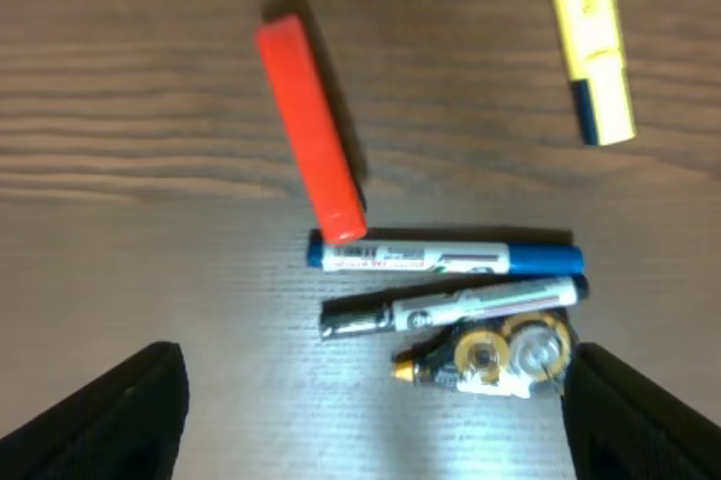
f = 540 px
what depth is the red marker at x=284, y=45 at 23.9 centimeters
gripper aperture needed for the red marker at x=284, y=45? 2.1 centimeters
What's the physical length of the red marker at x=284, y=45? 10.3 centimeters
